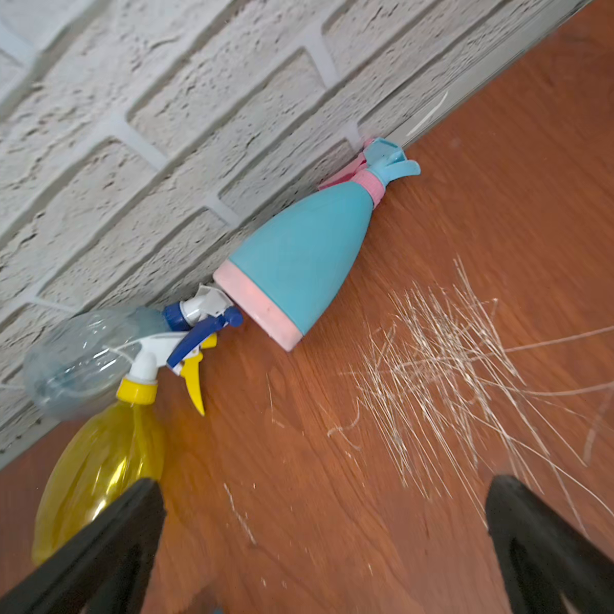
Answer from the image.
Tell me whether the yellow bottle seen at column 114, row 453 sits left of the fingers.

Yes.

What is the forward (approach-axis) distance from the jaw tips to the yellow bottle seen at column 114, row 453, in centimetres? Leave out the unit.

14.9

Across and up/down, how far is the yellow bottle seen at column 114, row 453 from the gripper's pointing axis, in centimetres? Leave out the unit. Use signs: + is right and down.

(-18.6, 15.5)

